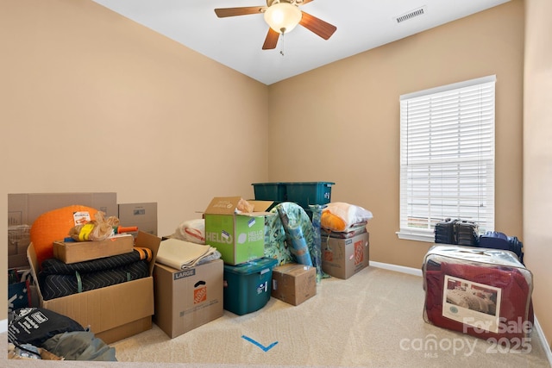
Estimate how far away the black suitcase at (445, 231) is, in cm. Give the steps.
Opposite edges: (446, 218), (446, 244)
Real size ≈ 23.4 cm
Apparent size = 244 − 218 = 26 px
Focal length ≈ 270 px
Depth = focal length × real size / apparent size = 270 × 23.4 / 26 = 243.0 cm
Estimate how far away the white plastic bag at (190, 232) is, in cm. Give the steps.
Opposite edges: (172, 235), (205, 235)
Real size ≈ 31.4 cm
Apparent size = 205 − 172 = 33 px
Depth = focal length × real size / apparent size = 270 × 31.4 / 33 = 256.9 cm
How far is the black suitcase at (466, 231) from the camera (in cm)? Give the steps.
Opposite edges: (466, 220), (466, 246)
Real size ≈ 22.3 cm
Apparent size = 246 − 220 = 26 px
Depth = focal length × real size / apparent size = 270 × 22.3 / 26 = 231.6 cm
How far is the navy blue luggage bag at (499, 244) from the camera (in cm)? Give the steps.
Opposite edges: (479, 235), (523, 252)
Real size ≈ 39.4 cm
Apparent size = √((523 − 479)² + (252 − 235)²) = 47 px
Depth = focal length × real size / apparent size = 270 × 39.4 / 47 = 226.3 cm
